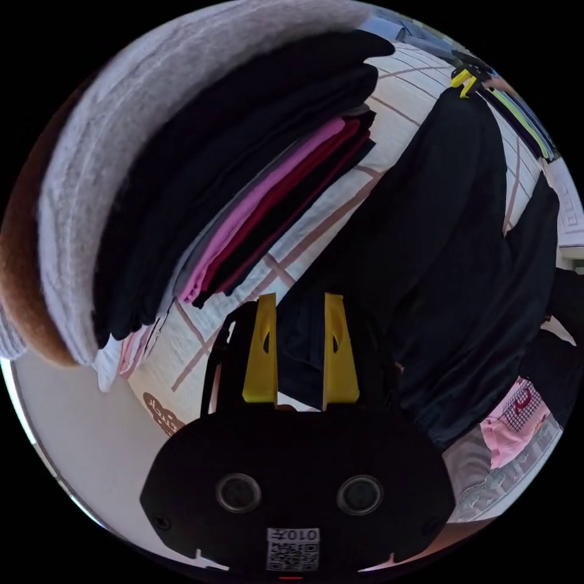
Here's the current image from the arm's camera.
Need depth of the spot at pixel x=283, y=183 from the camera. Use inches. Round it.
6 inches
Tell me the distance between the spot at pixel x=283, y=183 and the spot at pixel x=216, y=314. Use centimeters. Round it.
28 centimeters
